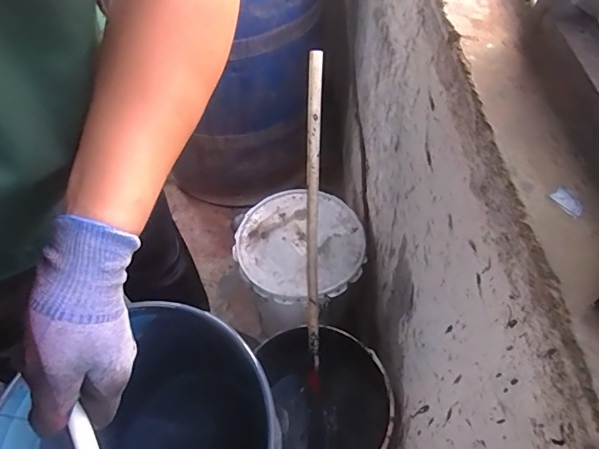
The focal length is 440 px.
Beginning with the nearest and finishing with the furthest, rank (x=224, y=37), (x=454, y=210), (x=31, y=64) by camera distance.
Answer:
(x=31, y=64)
(x=224, y=37)
(x=454, y=210)

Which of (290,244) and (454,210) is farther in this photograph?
(290,244)

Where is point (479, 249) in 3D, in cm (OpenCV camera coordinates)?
(18.2, 2.5, 44.3)

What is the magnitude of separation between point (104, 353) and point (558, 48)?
49.2cm

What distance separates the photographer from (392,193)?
2.746ft

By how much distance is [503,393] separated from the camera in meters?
0.401

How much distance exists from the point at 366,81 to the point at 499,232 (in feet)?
2.358

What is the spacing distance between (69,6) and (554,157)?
1.287 ft

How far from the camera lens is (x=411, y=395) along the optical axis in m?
0.747

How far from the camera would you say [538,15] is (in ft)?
1.540

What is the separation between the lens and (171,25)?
0.319 meters

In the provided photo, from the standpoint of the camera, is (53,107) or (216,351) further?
(216,351)

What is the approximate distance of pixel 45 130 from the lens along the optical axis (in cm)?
30.0

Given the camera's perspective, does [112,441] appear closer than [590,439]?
No

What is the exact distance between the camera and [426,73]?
593 mm

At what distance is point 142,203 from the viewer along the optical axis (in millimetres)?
331

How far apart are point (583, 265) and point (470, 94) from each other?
0.688 ft

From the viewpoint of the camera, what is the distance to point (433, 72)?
566 millimetres

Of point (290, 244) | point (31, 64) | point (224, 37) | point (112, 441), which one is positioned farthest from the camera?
point (290, 244)

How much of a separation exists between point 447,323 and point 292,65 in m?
0.789

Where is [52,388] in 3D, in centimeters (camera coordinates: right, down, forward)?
(-16.4, 10.9, 30.1)

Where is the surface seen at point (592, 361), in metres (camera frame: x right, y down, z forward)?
(0.193, 0.090, 0.287)

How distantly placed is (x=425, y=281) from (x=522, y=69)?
11.95 inches
